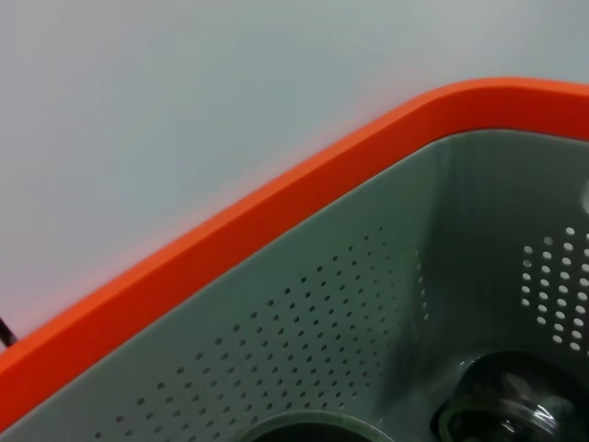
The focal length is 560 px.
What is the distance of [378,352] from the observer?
1.068 ft

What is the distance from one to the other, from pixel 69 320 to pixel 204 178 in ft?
0.24

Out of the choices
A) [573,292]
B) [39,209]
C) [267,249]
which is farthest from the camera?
[573,292]

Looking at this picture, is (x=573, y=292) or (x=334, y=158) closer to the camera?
(x=334, y=158)

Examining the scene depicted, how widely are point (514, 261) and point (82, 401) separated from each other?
229 mm

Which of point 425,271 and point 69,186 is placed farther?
point 425,271

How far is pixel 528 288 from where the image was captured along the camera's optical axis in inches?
12.46

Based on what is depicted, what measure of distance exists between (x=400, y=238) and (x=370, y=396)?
10.5cm

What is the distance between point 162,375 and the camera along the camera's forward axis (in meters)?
0.24

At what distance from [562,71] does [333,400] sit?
252mm

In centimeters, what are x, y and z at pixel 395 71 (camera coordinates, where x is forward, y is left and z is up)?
(26.9, -5.1, 7.3)

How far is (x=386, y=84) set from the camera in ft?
0.88

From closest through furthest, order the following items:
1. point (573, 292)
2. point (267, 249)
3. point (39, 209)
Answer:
1. point (39, 209)
2. point (267, 249)
3. point (573, 292)

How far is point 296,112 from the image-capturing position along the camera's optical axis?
24.1 centimetres

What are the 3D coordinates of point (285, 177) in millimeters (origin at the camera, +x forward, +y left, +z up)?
(247, 1, 21)

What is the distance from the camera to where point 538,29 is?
332mm

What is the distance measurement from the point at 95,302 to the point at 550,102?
20.8cm

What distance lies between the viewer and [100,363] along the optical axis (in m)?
0.21

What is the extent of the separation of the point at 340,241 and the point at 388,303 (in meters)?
0.06

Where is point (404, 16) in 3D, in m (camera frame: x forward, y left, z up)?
(0.261, -0.053, 0.096)

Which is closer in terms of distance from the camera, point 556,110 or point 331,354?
point 556,110

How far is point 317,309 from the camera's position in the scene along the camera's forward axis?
28.0cm

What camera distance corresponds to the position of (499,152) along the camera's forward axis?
0.28m
